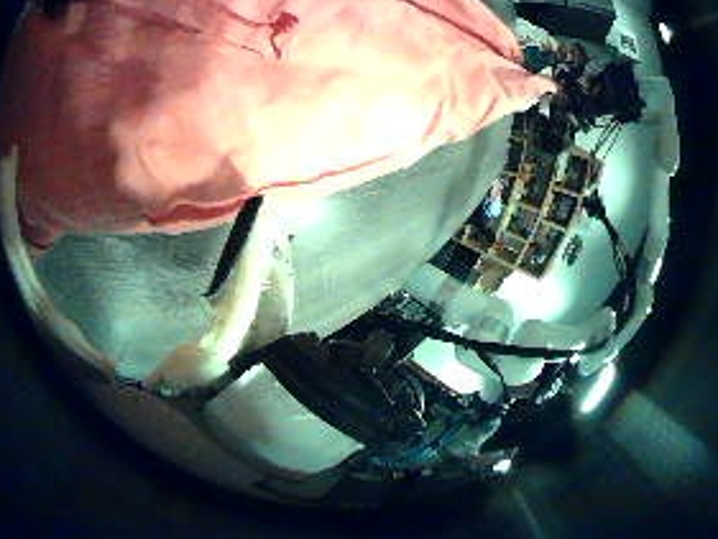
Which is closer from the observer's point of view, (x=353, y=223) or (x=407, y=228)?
(x=353, y=223)

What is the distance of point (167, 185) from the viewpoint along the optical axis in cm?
5.2

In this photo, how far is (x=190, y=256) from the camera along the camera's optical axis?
0.335 ft

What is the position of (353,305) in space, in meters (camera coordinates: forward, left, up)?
(0.290, 0.007, -0.050)

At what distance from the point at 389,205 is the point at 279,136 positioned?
0.481ft

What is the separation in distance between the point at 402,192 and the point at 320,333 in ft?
0.70

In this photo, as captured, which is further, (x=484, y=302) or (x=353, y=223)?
(x=484, y=302)

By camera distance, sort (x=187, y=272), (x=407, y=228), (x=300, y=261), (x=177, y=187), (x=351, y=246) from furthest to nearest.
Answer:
(x=407, y=228) → (x=351, y=246) → (x=300, y=261) → (x=187, y=272) → (x=177, y=187)

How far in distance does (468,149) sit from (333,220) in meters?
0.29

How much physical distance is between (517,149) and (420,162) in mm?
2449

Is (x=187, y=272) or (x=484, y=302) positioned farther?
(x=484, y=302)

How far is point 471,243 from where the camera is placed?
247.8 centimetres

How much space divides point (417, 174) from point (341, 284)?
150mm

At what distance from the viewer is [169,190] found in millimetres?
54

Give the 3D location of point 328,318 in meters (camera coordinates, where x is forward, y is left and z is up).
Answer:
(0.267, 0.037, -0.064)

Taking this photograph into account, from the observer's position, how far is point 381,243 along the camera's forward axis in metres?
0.23

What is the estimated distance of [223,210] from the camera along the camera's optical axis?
76 millimetres

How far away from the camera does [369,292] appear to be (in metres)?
0.29

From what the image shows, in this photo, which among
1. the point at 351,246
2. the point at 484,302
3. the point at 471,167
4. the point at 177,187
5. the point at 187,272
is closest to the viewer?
the point at 177,187

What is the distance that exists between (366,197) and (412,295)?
402 millimetres

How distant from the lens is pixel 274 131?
0.209ft

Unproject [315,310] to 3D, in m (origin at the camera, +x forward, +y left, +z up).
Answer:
(0.232, 0.047, -0.048)

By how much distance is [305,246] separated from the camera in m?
0.16
